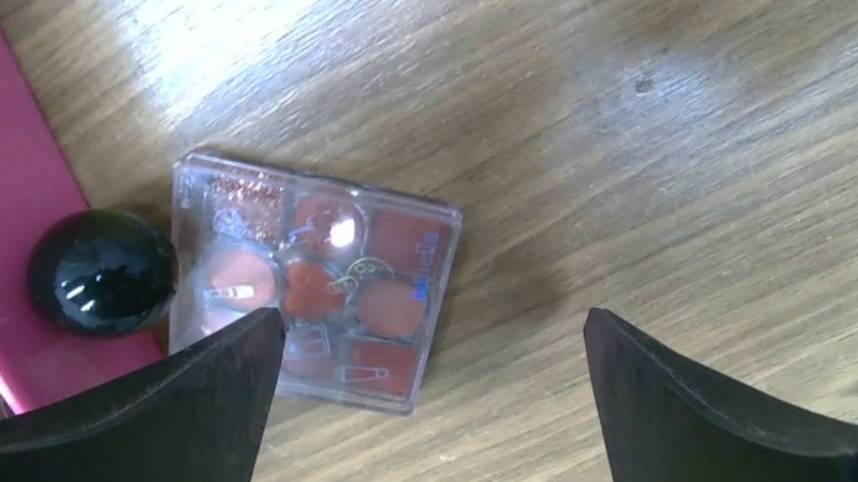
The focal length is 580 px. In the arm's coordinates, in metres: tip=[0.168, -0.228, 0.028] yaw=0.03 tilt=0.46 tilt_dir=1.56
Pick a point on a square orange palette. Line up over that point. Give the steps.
Square orange palette: at (351, 258)
Where the gripper would land: (433, 307)
Gap right in the image: about -0.021 m
Gap up in the image: about 0.015 m
Image right, in the arm's axes = (cos(yaw), sin(yaw)) = (cos(0.03), sin(0.03)) = (1.000, 0.030)
Image up, in the arm's axes = (-sin(yaw), cos(yaw)) = (-0.030, 1.000)
Move = gap right * image right + gap up * image up = -0.021 * (1.000, 0.030) + 0.015 * (-0.030, 1.000) = (-0.021, 0.014) m
Goal = tip + move = (0.168, -0.228) + (-0.021, 0.014) = (0.147, -0.214) m
Distance to move = sqrt((-0.021)^2 + 0.014^2) = 0.025 m
Lined up before the move (within 0.02 m)? 0.025 >= 0.02, so no
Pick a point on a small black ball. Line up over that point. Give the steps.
Small black ball: at (103, 268)
Where the gripper would land: (433, 307)
Gap right in the image: about -0.069 m
Gap up in the image: about 0.025 m
Image right, in the arm's axes = (cos(yaw), sin(yaw)) = (cos(0.03), sin(0.03)) = (1.000, 0.030)
Image up, in the arm's axes = (-sin(yaw), cos(yaw)) = (-0.030, 1.000)
Move = gap right * image right + gap up * image up = -0.069 * (1.000, 0.030) + 0.025 * (-0.030, 1.000) = (-0.070, 0.023) m
Goal = tip + move = (0.168, -0.228) + (-0.070, 0.023) = (0.098, -0.205) m
Distance to move = sqrt((-0.070)^2 + 0.023^2) = 0.074 m
Lined up before the move (within 0.02 m)? 0.074 >= 0.02, so no
